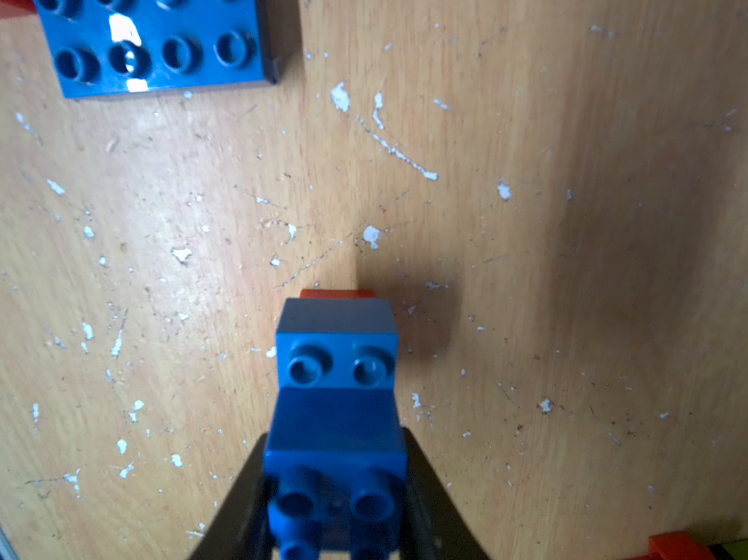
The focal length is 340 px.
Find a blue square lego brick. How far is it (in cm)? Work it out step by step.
Position in the image: (146, 25)
Opposite edges: (45, 32), (263, 15)
Size in pixels = sqrt((263 - 45)^2 + (32 - 15)^2) = 219 px
Real size ≈ 6.4 cm
Distance = focal length * real size / size in pixels = 340 * 6.4 / 219 = 9.9 cm
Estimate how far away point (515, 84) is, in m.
0.115
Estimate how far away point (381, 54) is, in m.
0.113
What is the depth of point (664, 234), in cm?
13.1
